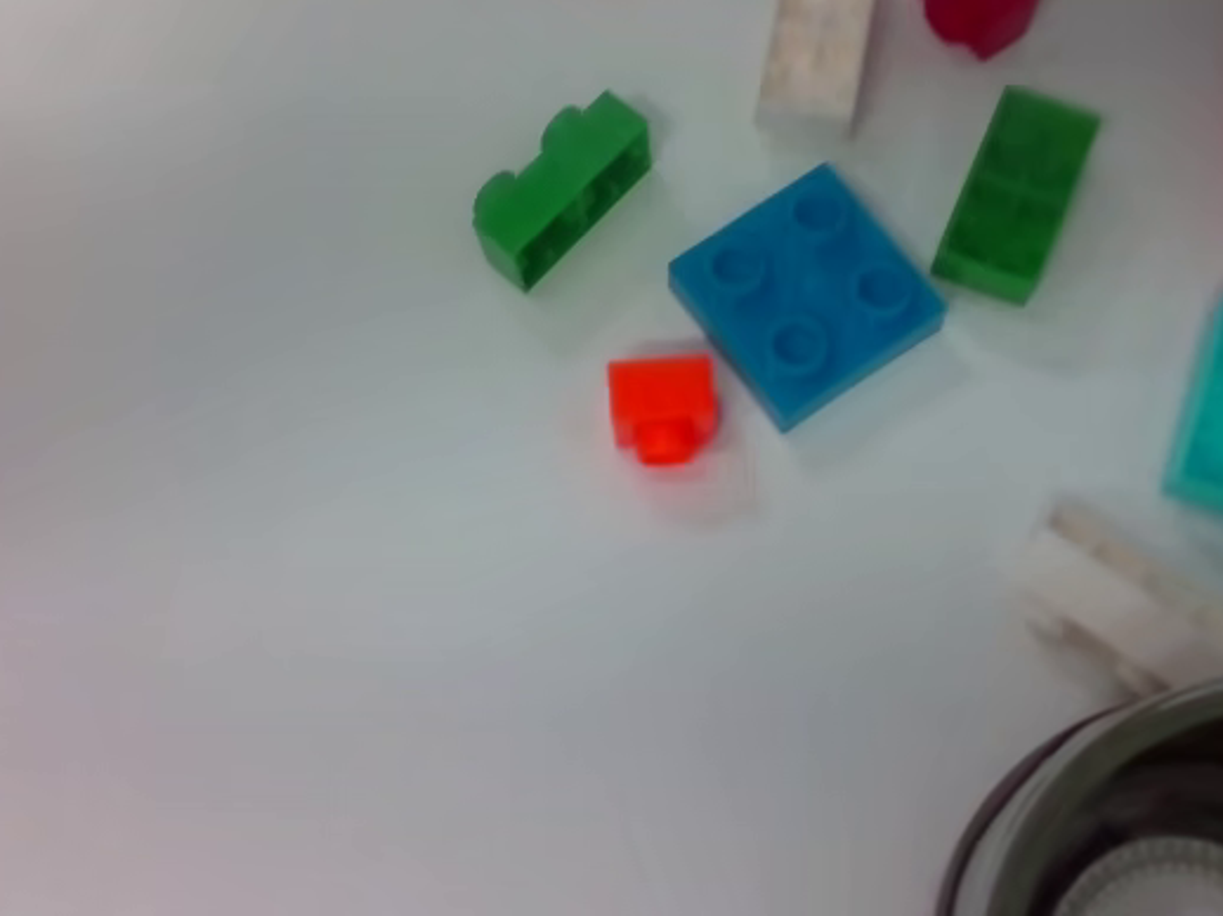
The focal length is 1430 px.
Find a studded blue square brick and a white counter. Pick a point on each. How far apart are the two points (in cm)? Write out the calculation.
Studded blue square brick: at (811, 293), depth ≈ 21.1 cm
White counter: at (211, 610), depth ≈ 21.2 cm
Offset in the image plane ≈ 10.0 cm
Depth offset = 21.2 − 21.1 = 0.1 cm
Total distance = √(offset in the image plane² + depth offset²) = √(10.0² + 0.1²) = 10.0 cm
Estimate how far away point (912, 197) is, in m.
0.23
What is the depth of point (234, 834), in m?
0.20
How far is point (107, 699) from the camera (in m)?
0.21
